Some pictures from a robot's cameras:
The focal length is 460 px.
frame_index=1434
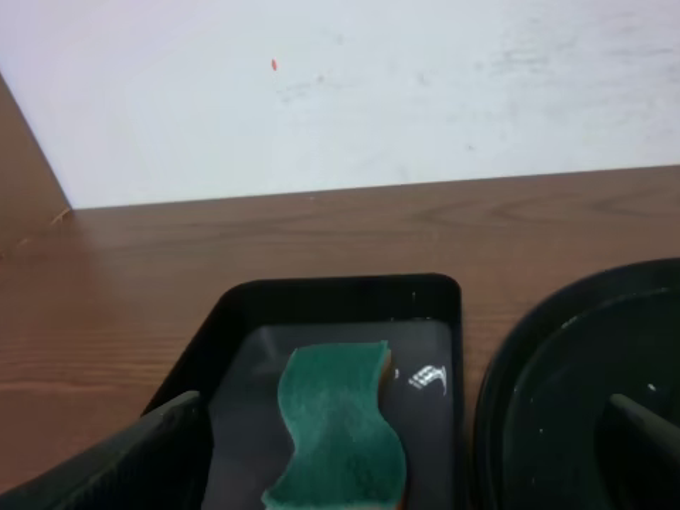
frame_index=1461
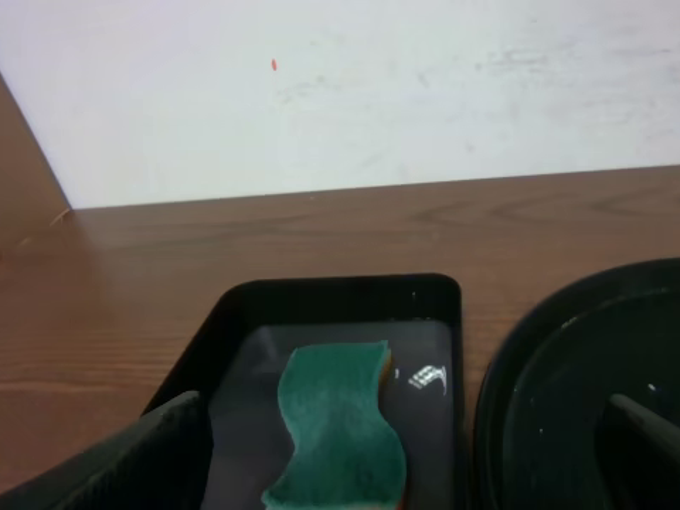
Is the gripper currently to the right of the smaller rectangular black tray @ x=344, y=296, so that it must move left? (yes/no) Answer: yes
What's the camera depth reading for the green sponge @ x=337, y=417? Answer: about 0.262m
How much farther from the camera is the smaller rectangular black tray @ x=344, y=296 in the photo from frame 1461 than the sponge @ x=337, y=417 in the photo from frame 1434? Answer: 0.105m
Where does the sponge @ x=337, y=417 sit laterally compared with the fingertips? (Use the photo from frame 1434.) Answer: left by 0.037m
